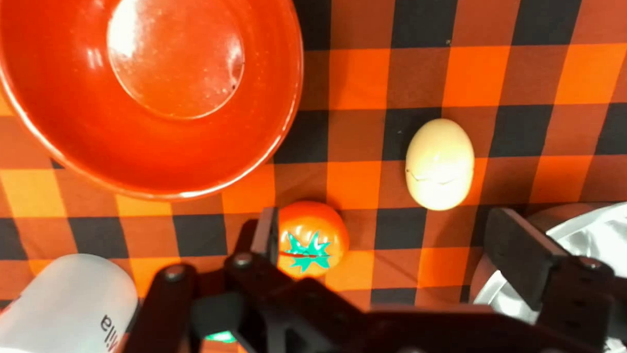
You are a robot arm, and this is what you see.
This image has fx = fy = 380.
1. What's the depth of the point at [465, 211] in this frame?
0.304 meters
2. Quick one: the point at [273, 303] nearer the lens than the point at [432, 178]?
Yes
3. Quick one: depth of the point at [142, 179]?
0.234 meters
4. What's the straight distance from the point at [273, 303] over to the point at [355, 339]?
0.024 meters
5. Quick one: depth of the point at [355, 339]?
0.079 meters
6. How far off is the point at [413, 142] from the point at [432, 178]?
0.028 meters
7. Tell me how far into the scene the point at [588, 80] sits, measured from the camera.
0.266 meters
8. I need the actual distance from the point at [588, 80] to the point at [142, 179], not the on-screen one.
0.307 meters
